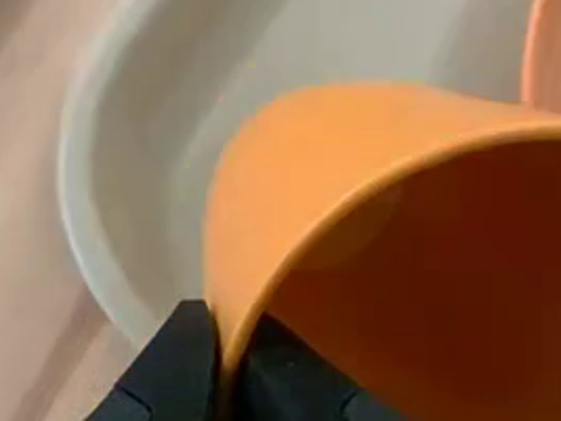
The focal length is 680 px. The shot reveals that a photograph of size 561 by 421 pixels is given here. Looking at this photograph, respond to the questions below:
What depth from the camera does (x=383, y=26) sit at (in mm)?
210

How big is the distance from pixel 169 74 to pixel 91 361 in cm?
8.3

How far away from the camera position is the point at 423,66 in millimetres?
211

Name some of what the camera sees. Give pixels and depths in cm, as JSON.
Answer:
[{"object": "cup", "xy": [513, 306], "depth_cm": 14.3}]

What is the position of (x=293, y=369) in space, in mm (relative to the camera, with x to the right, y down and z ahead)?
(1, 18, 80)

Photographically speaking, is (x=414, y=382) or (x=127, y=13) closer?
(x=414, y=382)

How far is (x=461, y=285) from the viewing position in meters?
0.153

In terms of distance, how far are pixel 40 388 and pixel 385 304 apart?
0.316 feet

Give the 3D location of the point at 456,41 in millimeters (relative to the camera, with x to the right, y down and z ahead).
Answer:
(51, -50, 214)

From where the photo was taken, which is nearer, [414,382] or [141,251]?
[414,382]

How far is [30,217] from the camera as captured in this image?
0.186 meters

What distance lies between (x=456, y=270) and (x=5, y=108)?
12.9 centimetres

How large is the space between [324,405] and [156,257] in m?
0.123

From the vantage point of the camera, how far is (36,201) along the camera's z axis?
0.613 ft

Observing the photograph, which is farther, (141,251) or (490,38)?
(490,38)

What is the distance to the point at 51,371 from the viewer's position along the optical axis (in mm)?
182

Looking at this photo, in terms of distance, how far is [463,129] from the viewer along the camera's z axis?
85 mm

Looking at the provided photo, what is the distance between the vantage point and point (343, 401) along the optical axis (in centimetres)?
7.3
